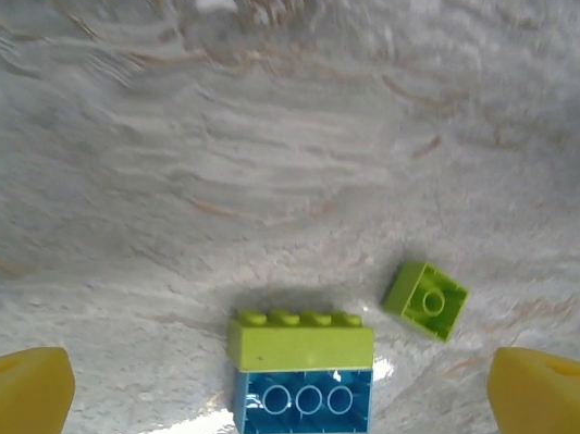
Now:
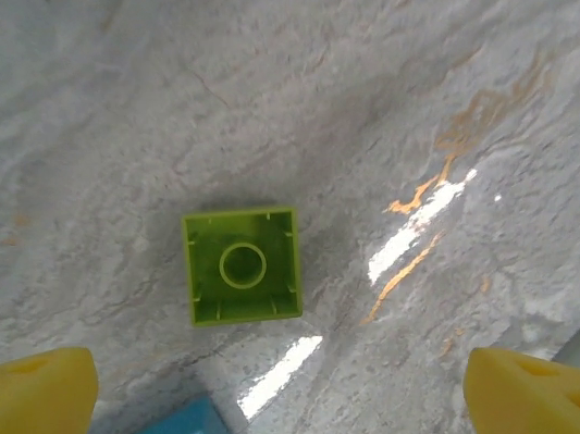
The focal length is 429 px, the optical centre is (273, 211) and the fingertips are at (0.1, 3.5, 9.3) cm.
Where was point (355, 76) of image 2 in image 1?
[497, 252]
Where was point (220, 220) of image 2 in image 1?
[436, 274]
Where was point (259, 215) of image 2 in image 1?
[450, 284]
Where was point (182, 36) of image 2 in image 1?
[442, 183]
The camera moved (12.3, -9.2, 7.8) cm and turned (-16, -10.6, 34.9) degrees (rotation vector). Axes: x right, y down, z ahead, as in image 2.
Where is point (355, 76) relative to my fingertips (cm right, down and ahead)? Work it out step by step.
Same point in image 1: (497, 252)
Lens distortion: small
Corrected for the turn = (497, 252) rotated by (16, 10.6, -34.9) degrees = (564, -55)
Shift in x = 564 − 355 = 209 px
Pixels from centre = 564 − 273 = 291 px
Depth = (focal length × move right − pixels from centre × move ahead) ÷ shift = (429 × 12.3 − 291 × 7.8) ÷ 209 = (5276.7 − 2269.8) ÷ 209 = 3006.9 ÷ 209 = 14.4 cm
Right of the camera = (x − centre x) × depth ÷ focal length = (355 − 273) × 14.4 ÷ 429 = 2.8 cm
Down from the camera = (y − centre y) × depth ÷ focal length = (76 − 211) × 14.4 ÷ 429 = -4.5 cm
Offset = (right, down, depth) − fingertips = (2.8, -4.5, 14.4) − (0.1, 3.5, 9.3) = (2.7, -8.0, 5.1) cm
Between the fingers? no
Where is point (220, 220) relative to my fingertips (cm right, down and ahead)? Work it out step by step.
Same point in image 1: (436, 274)
Lens distortion: small
Corrected for the turn = (436, 274) rotated by (16, 10.6, -34.9) degrees = (507, 16)
Shift in x = 507 − 220 = 287 px
Pixels from centre = 507 − 273 = 234 px
Depth = (focal length × move right − pixels from centre × move ahead) ÷ shift = (429 × 12.3 − 234 × 7.8) ÷ 287 = (5276.7 − 1825.2) ÷ 287 = 3451.5 ÷ 287 = 12.0 cm
Right of the camera = (x − centre x) × depth ÷ focal length = (220 − 273) × 12.0 ÷ 429 = -1.5 cm
Down from the camera = (y − centre y) × depth ÷ focal length = (220 − 211) × 12.0 ÷ 429 = 0.3 cm
Offset = (right, down, depth) − fingertips = (-1.5, 0.3, 12.0) − (0.1, 3.5, 9.3) = (-1.6, -3.2, 2.7) cm
Between the fingers? no
